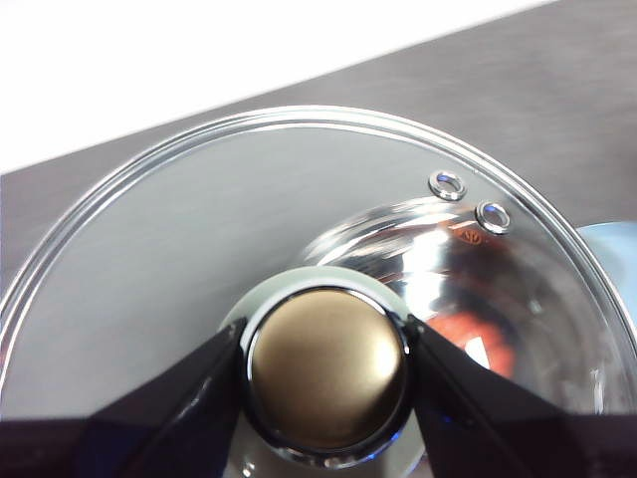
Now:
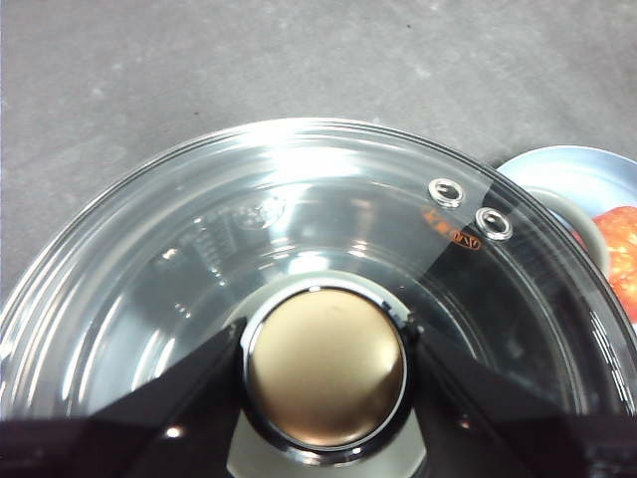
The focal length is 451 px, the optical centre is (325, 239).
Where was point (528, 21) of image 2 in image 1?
[605, 139]
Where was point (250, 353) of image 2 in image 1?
moved
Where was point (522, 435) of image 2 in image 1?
on the gripper
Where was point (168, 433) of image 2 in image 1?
on the gripper
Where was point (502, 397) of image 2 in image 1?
on the gripper
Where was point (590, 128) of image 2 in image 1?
out of view
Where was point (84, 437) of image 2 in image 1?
on the gripper
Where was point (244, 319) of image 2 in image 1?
on the gripper
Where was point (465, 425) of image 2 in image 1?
on the gripper
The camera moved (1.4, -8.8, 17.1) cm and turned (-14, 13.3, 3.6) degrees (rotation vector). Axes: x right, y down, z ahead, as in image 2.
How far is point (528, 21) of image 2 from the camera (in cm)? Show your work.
Same point in image 1: (605, 139)
Lens distortion: small
Without the rotation = (605, 139) rotated by (14, -13.3, -3.6) degrees = (483, 18)
Shift in x = 483 - 528 = -45 px
Pixels from centre = 483 - 325 = 158 px
Depth = (focal length * move right - pixels from centre * move ahead) / shift = (451 * 1.4 - 158 * 17.1) / (-45) = (631.4 - 2701.8) / (-45) = -2070.4 / (-45) = 46.0 cm
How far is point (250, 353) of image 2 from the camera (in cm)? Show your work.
Same point in image 1: it moved, so can't triangulate
Depth ~ 10.7 cm
